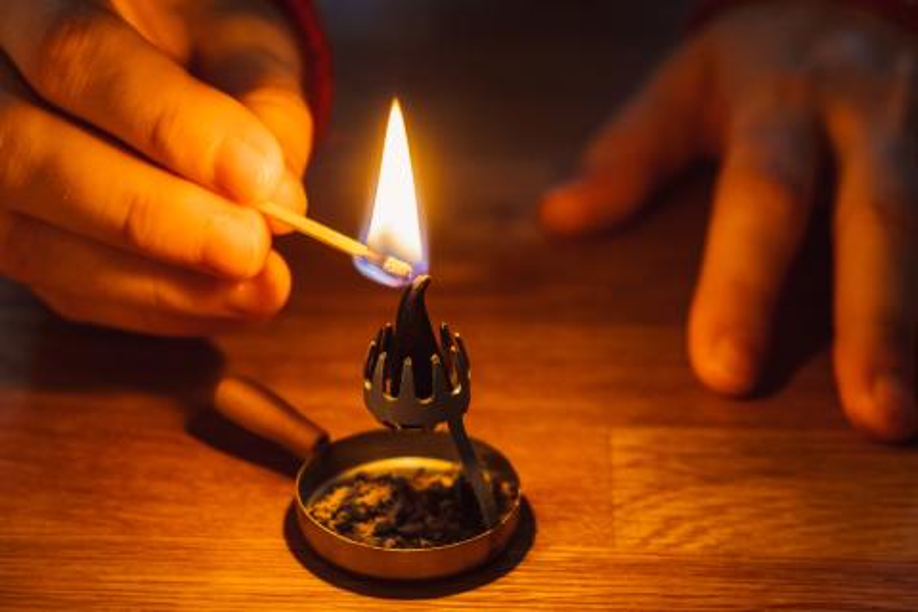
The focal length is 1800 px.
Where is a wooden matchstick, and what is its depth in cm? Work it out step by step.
Pixel: (335, 240)
Edge pixels: (261, 205), (412, 274)
Size in pixels = √((412 − 261)² + (274 − 205)²) = 166 px
Actual size ≈ 3.4 cm
Depth = focal length × actual size / size in pixels = 1800 × 3.4 / 166 = 36.9 cm
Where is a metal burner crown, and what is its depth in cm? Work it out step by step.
Pixel: (406, 394)
Edge pixels: (364, 387), (469, 381)
Size in pixels = √((469 − 364)² + (387 − 381)²) = 105 px
Actual size ≈ 2.1 cm
Depth = focal length × actual size / size in pixels = 1800 × 2.1 / 105 = 36.0 cm
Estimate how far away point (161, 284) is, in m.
0.42
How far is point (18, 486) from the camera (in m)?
0.40
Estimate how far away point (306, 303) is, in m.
0.49
